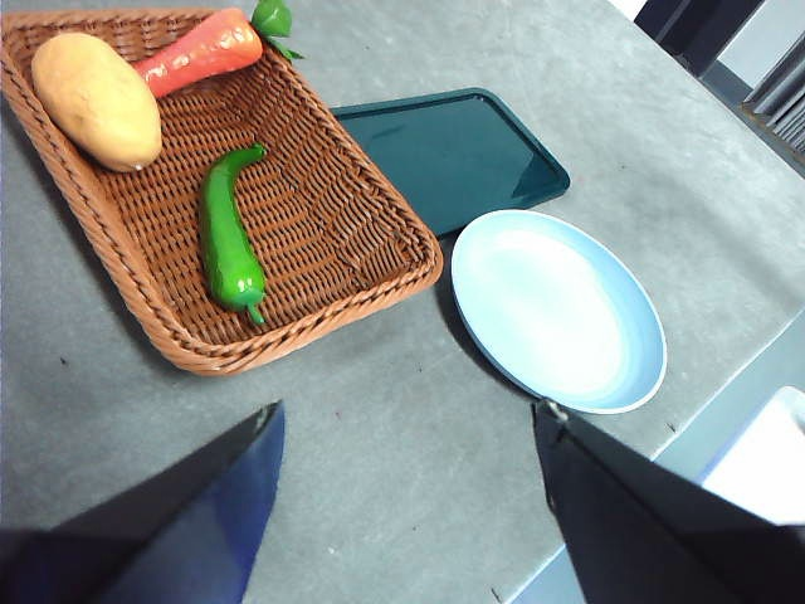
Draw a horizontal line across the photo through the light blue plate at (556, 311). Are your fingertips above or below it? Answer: below
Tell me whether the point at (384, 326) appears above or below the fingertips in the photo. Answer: above
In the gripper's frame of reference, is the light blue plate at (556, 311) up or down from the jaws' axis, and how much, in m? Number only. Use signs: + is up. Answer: -0.109
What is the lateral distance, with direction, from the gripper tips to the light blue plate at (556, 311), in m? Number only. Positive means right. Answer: 0.124
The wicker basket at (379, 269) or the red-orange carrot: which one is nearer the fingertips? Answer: wicker basket
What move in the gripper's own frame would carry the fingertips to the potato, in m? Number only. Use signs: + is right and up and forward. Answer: [-0.191, 0.064, 0.261]
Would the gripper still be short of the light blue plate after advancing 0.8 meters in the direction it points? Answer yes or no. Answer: no
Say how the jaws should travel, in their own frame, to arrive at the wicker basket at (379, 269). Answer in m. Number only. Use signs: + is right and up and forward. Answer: [-0.025, -0.050, 0.288]
